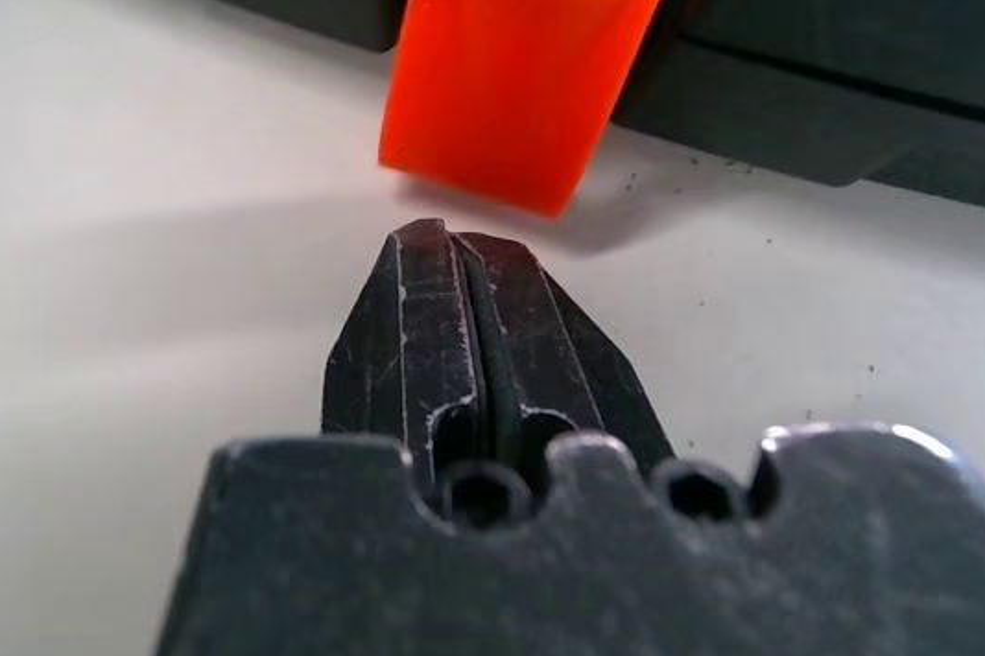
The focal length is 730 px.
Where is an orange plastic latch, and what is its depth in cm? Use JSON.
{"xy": [521, 46], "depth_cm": 8.3}
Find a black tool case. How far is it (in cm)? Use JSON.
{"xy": [823, 39], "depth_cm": 7.9}
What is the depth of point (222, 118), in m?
0.12
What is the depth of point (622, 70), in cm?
8.3
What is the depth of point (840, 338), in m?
0.11
